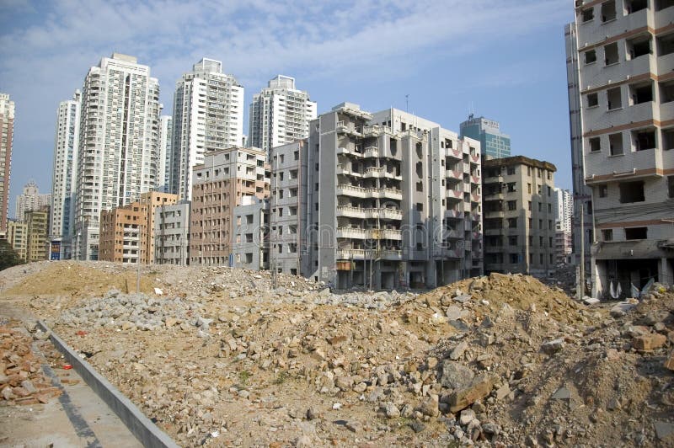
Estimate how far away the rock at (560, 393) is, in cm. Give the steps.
Opposite edges: (551, 396), (571, 396)
Real size ≈ 36.3 cm
Size in pixels = 571 − 551 = 20 px
Focal length ≈ 490 px
Distance from the camera = focal length × real size ÷ size in pixels = 490 × 36.3 ÷ 20 = 889.4 cm
